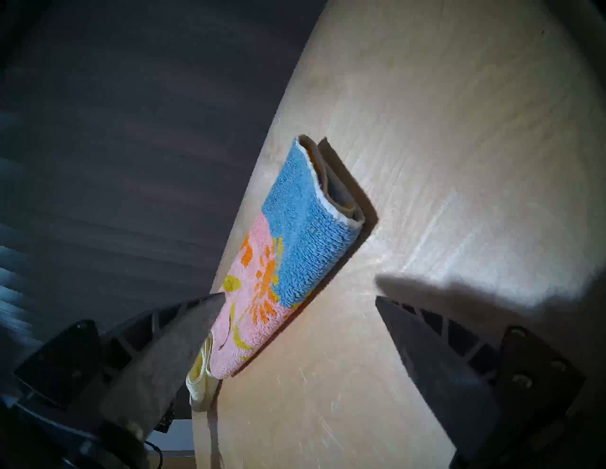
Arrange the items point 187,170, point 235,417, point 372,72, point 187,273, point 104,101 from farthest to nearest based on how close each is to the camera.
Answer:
point 187,273
point 187,170
point 104,101
point 235,417
point 372,72

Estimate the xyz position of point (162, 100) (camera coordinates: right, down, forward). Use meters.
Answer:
(-0.501, -0.486, 0.759)

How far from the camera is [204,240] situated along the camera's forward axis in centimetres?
121.2

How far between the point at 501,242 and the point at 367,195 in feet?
0.327

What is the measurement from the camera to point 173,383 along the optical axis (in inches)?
2.79

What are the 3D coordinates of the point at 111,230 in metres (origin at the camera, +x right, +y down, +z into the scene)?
(-0.927, -0.013, 1.024)

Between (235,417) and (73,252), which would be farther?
(73,252)

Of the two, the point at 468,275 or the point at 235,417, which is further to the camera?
the point at 235,417

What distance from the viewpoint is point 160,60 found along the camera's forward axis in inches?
26.44

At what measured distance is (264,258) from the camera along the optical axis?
0.279 metres

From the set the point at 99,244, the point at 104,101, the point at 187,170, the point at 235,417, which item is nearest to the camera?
the point at 235,417

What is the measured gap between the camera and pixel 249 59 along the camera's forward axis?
751mm

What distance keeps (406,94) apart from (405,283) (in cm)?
13.7

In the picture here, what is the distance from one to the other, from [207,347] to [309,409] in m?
0.356

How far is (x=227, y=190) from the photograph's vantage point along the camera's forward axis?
107.2 cm

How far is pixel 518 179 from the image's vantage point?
8.9 centimetres

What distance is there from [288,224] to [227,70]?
816 millimetres

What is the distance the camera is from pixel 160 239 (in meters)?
1.133

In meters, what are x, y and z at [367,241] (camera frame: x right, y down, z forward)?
(0.050, 0.006, 0.169)

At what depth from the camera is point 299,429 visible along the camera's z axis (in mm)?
190

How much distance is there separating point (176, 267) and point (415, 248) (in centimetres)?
138.6

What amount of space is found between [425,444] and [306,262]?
136 mm

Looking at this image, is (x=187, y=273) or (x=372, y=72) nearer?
(x=372, y=72)
